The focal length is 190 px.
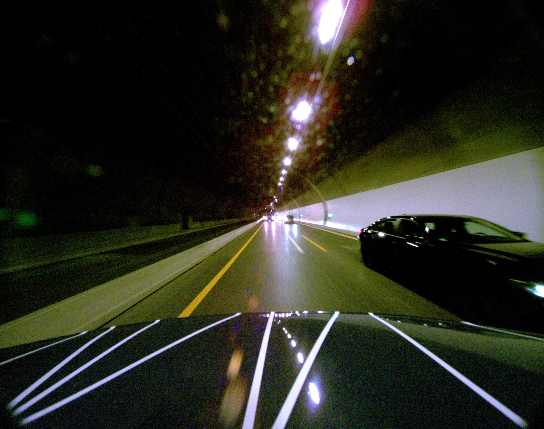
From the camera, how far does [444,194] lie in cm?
743

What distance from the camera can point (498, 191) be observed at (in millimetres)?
5678

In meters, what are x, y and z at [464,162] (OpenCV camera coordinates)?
(6.40, -1.81, 6.39)

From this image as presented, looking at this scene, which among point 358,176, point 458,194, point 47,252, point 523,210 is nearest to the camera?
point 523,210

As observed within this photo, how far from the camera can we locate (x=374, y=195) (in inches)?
482

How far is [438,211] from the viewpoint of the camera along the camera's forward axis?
783 cm

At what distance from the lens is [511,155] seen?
5.15 meters

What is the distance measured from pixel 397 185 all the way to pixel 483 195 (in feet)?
12.9

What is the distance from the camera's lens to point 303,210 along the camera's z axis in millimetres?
40122

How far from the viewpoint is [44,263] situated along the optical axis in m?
7.28

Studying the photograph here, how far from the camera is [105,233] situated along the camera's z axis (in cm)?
1136

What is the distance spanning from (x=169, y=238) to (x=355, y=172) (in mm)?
14977

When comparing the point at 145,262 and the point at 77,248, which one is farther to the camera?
the point at 77,248

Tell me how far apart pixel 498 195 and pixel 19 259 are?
16688mm

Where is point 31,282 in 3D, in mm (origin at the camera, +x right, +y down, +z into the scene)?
(-6766, 1834, 5358)

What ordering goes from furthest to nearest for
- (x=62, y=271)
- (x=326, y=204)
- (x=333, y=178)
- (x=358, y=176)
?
(x=326, y=204) > (x=333, y=178) > (x=358, y=176) > (x=62, y=271)

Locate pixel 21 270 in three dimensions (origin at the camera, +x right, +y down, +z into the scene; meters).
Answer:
(-8.47, 1.80, 6.42)

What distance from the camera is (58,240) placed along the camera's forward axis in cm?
885

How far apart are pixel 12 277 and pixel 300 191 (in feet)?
95.2

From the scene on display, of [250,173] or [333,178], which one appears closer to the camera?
[333,178]

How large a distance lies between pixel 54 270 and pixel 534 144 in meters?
14.5

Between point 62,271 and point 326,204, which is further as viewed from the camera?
point 326,204

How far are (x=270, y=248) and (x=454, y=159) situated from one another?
784 cm
